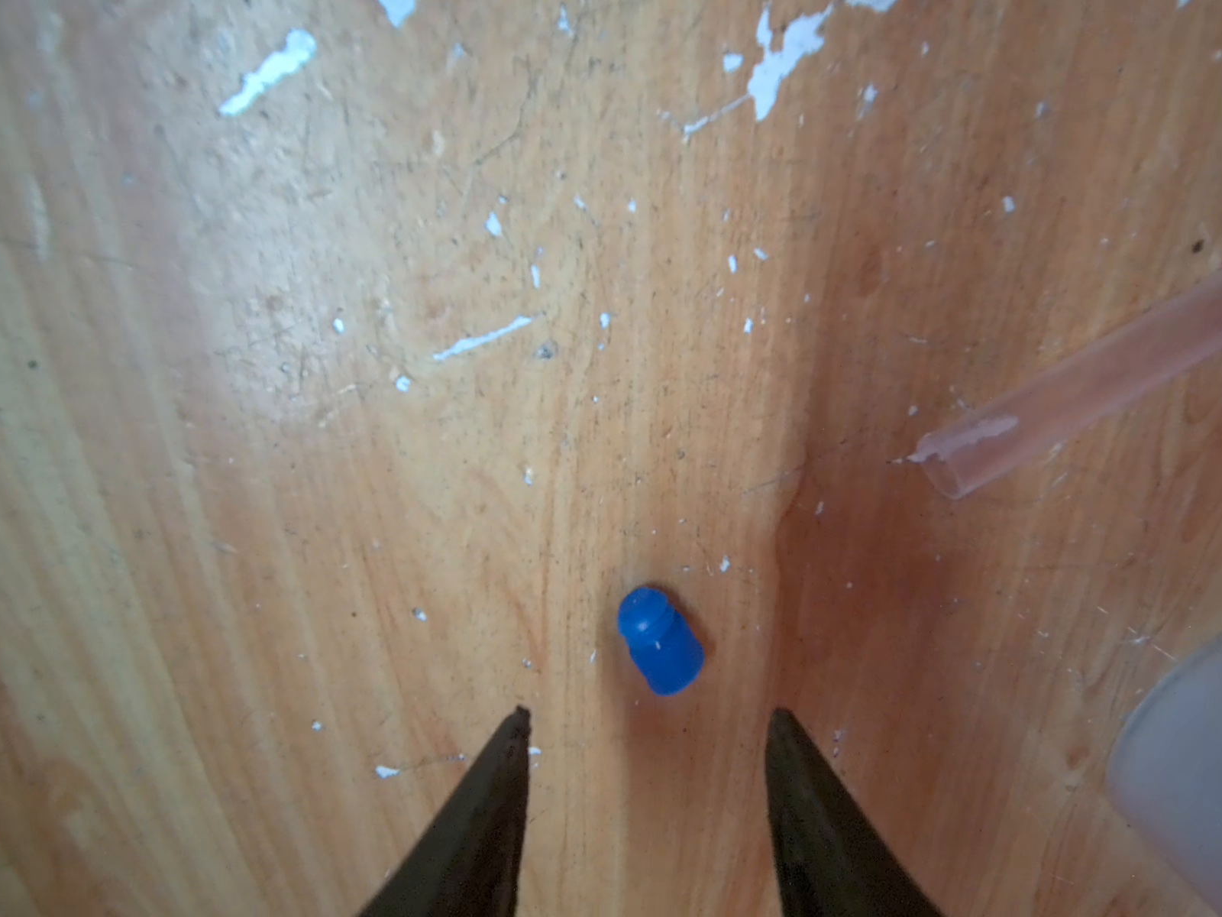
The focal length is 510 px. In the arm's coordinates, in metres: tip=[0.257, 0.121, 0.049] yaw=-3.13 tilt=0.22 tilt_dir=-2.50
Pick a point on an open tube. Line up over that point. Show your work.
Open tube: pixel (1123, 349)
Where the gripper would land: (631, 633)
Offset right in the image ~ 0.126 m
Offset up in the image ~ 0.059 m
Image right, in the arm's axes = (cos(yaw), sin(yaw)) = (cos(-3.13), sin(-3.13)) = (-1.000, -0.012)
Image up, in the arm's axes = (-sin(yaw), cos(yaw)) = (0.012, -1.000)
Move = offset right * image right + offset up * image up = 0.126 * (-1.000, -0.012) + 0.059 * (0.012, -1.000) = (-0.125, -0.061) m
New position = tip + move = (0.257, 0.121) + (-0.125, -0.061) = (0.132, 0.060) m
Length of the move = sqrt((-0.125)**2 + (-0.061)**2) = 0.139 m
Lined up before the move (within 0.02 m)? 0.139 >= 0.02, so no
